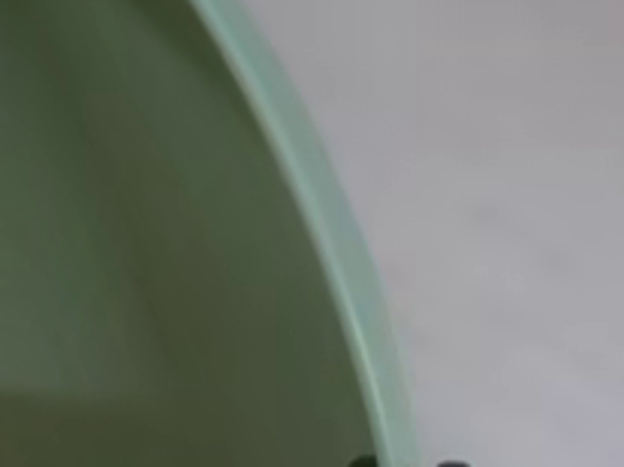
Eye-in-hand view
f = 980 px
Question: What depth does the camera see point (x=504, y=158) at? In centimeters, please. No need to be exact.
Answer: About 45 cm.

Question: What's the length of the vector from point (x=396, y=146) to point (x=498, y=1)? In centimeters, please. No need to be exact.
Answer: About 8 cm.

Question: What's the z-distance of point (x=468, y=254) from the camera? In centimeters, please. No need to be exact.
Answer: About 47 cm.

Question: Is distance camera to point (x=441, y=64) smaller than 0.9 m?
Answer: Yep.

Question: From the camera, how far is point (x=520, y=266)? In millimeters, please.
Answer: About 468 mm.

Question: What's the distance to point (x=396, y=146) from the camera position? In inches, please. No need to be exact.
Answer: About 18 in.

